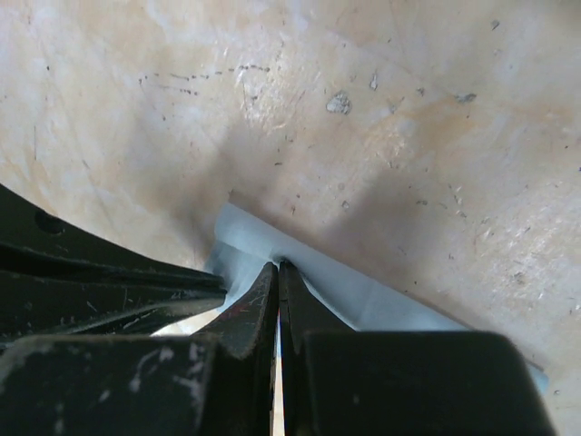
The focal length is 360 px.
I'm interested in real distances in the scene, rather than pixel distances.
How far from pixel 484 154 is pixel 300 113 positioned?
6.8cm

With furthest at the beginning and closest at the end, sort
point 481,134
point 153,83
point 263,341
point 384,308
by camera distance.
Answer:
point 153,83 → point 384,308 → point 481,134 → point 263,341

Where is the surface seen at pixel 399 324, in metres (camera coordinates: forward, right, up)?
(0.140, 0.043, -0.041)

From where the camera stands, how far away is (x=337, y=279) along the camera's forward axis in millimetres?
147

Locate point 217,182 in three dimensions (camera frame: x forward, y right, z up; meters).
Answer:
(0.162, -0.033, 0.018)

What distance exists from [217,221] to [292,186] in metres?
0.042

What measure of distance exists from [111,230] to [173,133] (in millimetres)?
70

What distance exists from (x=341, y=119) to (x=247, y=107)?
41 mm

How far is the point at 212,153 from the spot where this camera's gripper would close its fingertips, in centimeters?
6.0

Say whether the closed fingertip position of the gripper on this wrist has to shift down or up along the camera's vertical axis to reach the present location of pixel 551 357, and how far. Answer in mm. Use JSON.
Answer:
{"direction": "down", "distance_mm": 28}

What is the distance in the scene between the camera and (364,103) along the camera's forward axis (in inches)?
5.15

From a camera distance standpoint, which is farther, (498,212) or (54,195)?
(54,195)

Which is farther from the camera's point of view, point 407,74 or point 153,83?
point 153,83

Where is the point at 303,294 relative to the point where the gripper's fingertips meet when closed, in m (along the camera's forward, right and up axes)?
(-0.044, 0.008, -0.002)

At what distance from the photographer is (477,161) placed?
4.75 inches

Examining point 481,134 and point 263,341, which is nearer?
point 263,341

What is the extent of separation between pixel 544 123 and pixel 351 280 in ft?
0.279

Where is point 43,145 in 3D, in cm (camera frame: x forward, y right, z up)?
(20.2, -14.2, 4.3)

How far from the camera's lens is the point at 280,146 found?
0.147 meters

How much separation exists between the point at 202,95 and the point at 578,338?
170 mm

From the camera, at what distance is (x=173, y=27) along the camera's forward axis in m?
0.155

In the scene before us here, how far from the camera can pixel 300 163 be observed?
0.145m

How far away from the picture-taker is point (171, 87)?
161mm

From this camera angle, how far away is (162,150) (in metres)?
0.170

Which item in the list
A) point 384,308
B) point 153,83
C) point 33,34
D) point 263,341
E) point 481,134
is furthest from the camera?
point 33,34

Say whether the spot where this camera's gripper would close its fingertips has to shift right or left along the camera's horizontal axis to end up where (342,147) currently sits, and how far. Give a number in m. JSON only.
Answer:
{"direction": "right", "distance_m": 0.024}

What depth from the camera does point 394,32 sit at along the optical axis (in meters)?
0.122
